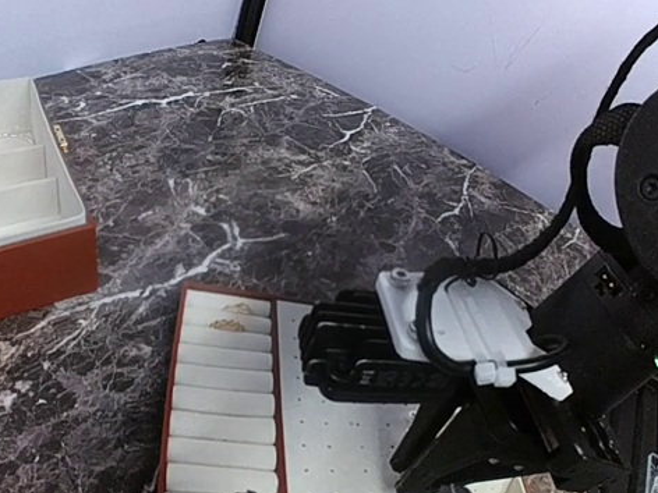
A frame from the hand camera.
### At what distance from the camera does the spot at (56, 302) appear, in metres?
Around 0.279 m.

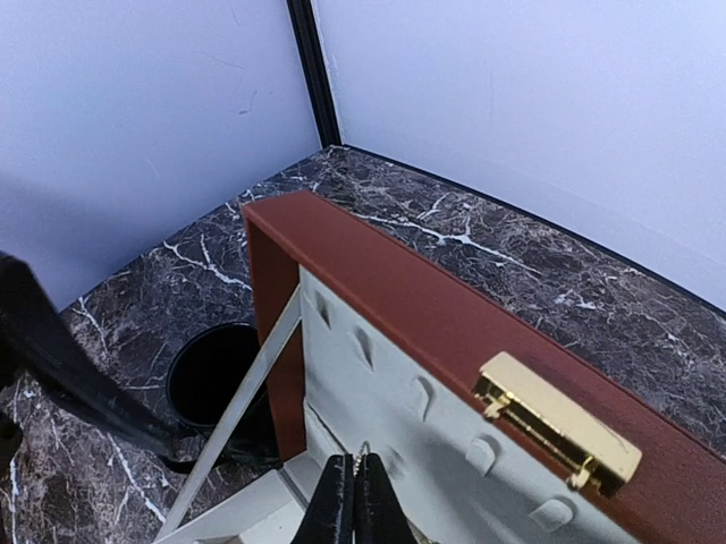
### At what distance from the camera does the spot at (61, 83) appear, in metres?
Around 0.391 m.

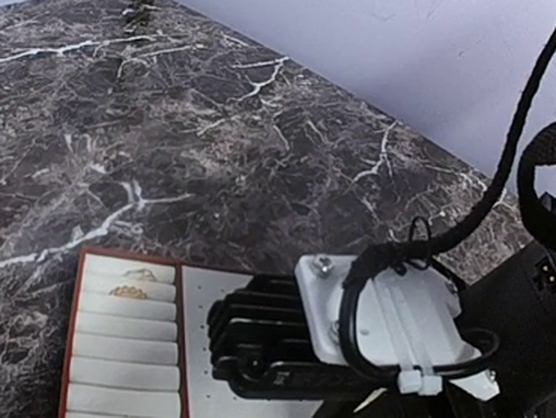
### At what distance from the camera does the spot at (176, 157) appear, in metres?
Around 0.431 m.

